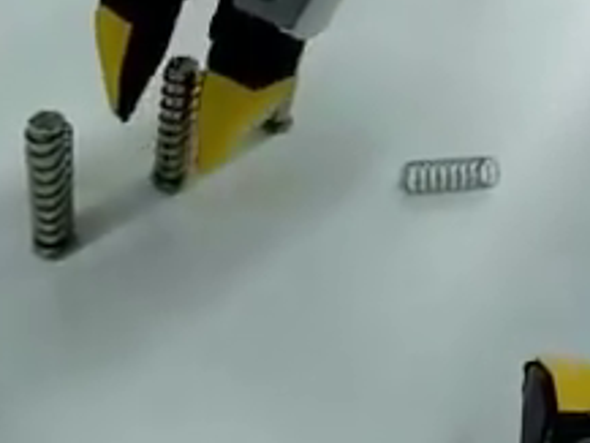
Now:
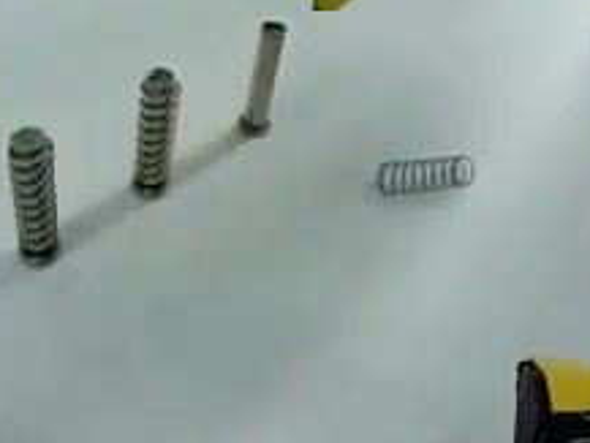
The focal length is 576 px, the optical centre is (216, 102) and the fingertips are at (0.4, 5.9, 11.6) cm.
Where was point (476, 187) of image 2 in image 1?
[499, 189]
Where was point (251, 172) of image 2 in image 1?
[272, 170]
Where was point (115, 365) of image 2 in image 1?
[129, 362]
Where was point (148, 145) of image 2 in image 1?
[168, 136]
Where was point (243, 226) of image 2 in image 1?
[264, 223]
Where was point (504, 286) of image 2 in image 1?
[527, 288]
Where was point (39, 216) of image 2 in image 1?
[54, 205]
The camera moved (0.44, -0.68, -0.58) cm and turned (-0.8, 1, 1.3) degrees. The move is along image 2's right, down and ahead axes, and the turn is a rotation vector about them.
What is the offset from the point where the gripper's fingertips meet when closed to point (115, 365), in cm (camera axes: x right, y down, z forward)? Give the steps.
Same point in image 1: (129, 362)
Lens distortion: too large to triangulate
Depth ~ 17.7 cm
Right of the camera ~ -3.4 cm
Down from the camera ~ 8.8 cm
From the fingertips = (right, down, depth) - fingertips = (-3.4, 8.8, 17.7) - (0.4, 5.9, 11.6) = (-3.8, 2.9, 6.1) cm
Between the fingers? no
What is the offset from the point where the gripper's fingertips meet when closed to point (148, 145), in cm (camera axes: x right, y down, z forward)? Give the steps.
Same point in image 1: (168, 136)
Lens distortion: small
Corrected for the turn = (168, 136) rotated by (0.8, -1, -1.3) degrees = (159, 129)
Parallax in y = 129 - 145 = -16 px
Pixels from centre = 129 - 102 = 27 px
Depth = (focal length * move down - pixels from centre * move ahead) / parallax = (576 * (-0.68) - 27 * (-0.58)) / (-16) = (-391.68 - (-15.66)) / (-16) = -376.02 / (-16) = 23.5 cm
Right of the camera = (x - centre x) * depth / focal length = (148 - 216) * 23.5 / 576 = -2.8 cm
Down from the camera = (y - centre y) * depth / focal length = (145 - 102) * 23.5 / 576 = 1.8 cm
From the fingertips = (right, down, depth) - fingertips = (-2.8, 1.8, 23.5) - (0.4, 5.9, 11.6) = (-3.2, -4.1, 11.9) cm
Between the fingers? no
